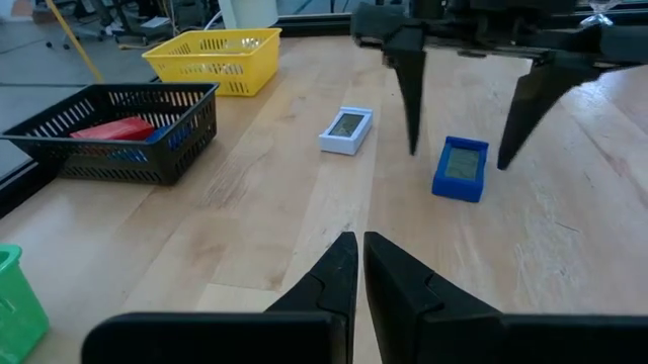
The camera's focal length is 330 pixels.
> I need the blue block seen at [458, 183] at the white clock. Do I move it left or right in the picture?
left
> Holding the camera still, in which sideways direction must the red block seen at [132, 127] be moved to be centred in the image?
right
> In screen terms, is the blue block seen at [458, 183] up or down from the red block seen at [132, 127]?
down
